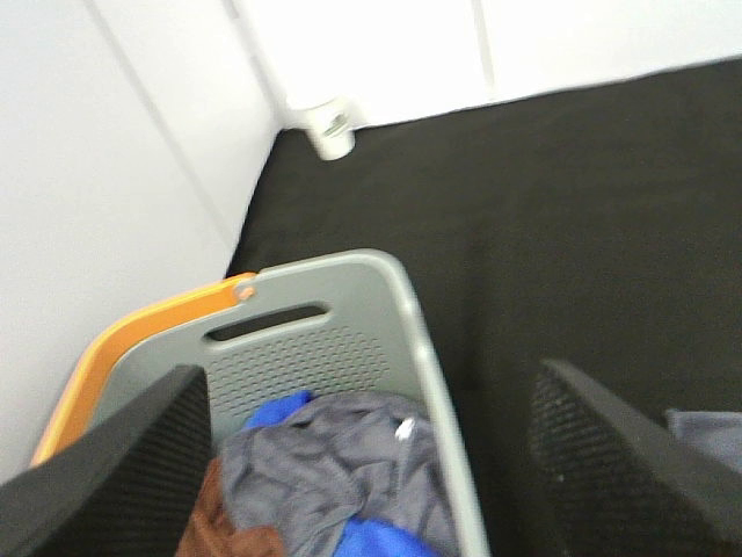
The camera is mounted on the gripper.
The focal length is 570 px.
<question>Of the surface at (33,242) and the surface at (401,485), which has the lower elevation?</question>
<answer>the surface at (401,485)</answer>
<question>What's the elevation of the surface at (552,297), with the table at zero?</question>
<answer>0 mm</answer>
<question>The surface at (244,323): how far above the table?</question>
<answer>136 mm</answer>
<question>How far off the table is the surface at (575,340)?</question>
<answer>0 mm</answer>
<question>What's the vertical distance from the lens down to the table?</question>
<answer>463 mm</answer>
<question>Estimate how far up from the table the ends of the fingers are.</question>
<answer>366 mm</answer>
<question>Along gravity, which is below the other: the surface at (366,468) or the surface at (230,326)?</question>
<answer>the surface at (366,468)</answer>
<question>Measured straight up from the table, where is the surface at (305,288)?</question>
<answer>165 mm</answer>
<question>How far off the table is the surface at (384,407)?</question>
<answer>46 mm</answer>
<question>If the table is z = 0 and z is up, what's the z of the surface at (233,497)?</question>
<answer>66 mm</answer>
